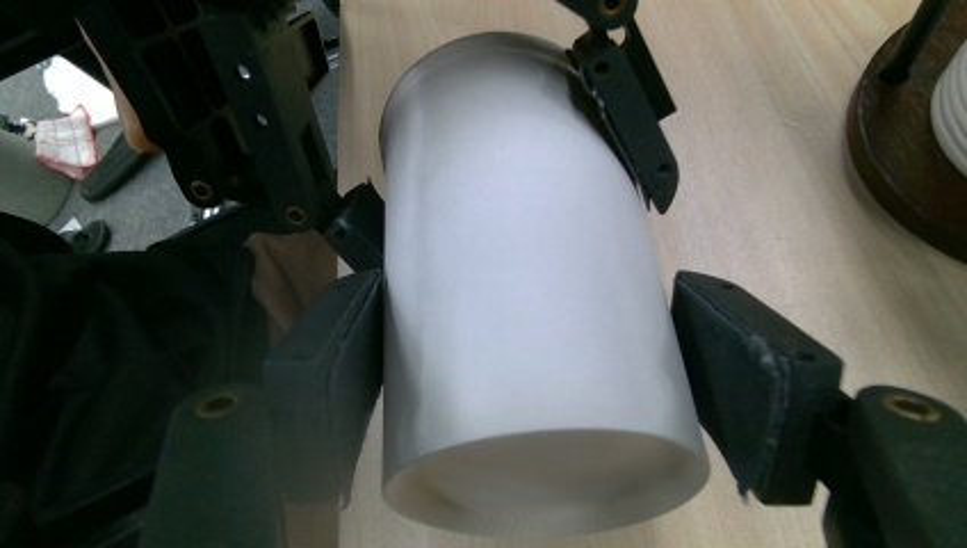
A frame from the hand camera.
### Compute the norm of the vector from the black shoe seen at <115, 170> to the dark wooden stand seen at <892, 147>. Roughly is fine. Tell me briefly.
The distance is about 1631 mm.

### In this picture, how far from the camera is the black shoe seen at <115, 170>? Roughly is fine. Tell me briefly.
The camera is 1322 mm from the black shoe seen at <115, 170>.

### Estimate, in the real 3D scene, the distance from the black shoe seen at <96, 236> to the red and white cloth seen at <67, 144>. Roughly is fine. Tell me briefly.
approx 347 mm

